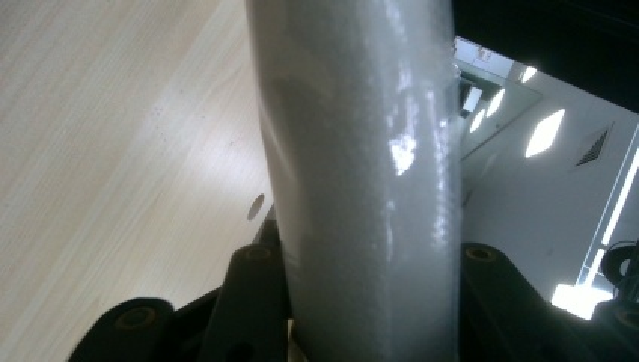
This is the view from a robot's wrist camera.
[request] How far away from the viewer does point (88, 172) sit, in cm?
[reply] 20.1 cm.
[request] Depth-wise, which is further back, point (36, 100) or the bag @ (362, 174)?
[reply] Point (36, 100).
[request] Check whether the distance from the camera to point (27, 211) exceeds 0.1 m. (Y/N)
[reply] Y.
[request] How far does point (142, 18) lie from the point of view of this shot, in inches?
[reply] 7.6 in.
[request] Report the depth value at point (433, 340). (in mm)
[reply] 68 mm.
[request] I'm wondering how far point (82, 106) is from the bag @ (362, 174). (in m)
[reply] 0.185 m.
